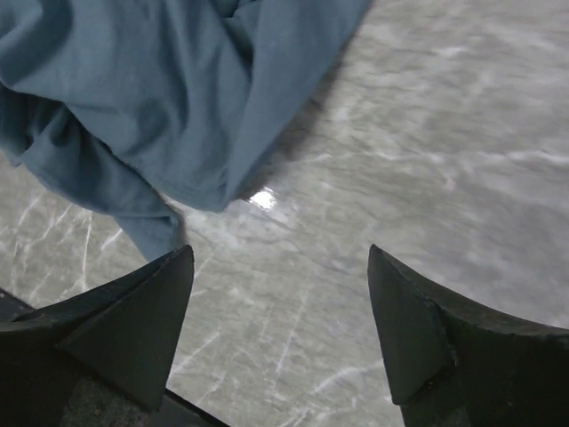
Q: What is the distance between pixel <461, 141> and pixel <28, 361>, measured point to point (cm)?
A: Around 23.9 cm
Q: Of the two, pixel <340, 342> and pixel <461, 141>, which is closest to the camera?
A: Pixel <461, 141>
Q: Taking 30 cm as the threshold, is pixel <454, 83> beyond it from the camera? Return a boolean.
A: False
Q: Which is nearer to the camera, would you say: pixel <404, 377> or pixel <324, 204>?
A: Pixel <404, 377>
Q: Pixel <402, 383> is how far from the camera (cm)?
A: Around 10.2 cm
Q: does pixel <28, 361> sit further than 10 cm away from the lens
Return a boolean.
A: False
